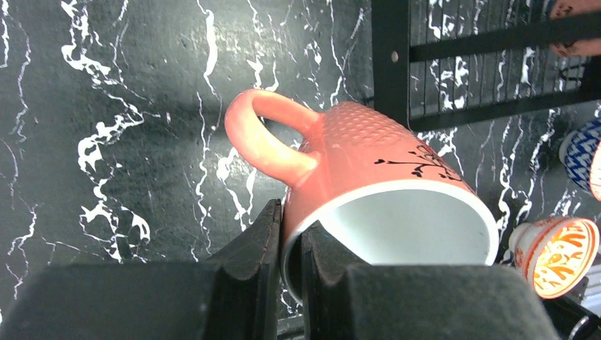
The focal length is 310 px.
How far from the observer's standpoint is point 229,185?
11.22 inches

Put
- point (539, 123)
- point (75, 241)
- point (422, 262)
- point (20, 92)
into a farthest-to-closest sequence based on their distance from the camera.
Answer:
1. point (539, 123)
2. point (75, 241)
3. point (20, 92)
4. point (422, 262)

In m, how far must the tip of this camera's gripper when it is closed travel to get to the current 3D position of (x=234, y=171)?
0.145

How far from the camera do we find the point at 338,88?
291mm

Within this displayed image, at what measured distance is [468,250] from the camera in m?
0.126

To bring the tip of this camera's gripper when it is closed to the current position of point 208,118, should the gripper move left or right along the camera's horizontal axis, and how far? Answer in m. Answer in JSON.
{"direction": "left", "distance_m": 0.071}

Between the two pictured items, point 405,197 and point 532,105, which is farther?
point 532,105

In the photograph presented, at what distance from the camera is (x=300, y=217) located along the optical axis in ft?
0.353

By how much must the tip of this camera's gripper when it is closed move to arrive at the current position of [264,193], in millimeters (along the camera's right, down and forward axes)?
(-28, 3, 149)

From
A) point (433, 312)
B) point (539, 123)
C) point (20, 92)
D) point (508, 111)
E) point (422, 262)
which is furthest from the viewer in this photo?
point (539, 123)

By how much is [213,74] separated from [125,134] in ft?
0.284

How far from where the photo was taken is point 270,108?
5.63 inches

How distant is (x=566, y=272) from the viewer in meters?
0.423

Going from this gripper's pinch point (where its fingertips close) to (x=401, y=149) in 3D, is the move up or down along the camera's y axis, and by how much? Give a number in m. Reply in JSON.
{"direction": "up", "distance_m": 0.026}

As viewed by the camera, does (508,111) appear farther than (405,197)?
Yes

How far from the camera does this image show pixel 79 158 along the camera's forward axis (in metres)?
0.241

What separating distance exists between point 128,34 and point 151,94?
0.149ft

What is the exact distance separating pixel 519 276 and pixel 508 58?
1.324ft

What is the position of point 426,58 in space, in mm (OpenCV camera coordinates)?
(93, -81, 215)

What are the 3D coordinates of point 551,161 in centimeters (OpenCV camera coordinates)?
(35.3, -1.6, 41.6)

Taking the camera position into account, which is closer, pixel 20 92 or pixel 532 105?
pixel 20 92

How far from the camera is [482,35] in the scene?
0.559 ft

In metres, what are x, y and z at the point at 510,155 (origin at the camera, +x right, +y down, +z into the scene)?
(0.276, -0.022, 0.388)

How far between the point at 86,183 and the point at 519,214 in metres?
0.520

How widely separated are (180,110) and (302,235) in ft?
0.631

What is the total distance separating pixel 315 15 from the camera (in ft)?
0.868

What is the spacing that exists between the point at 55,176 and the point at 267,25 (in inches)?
8.21
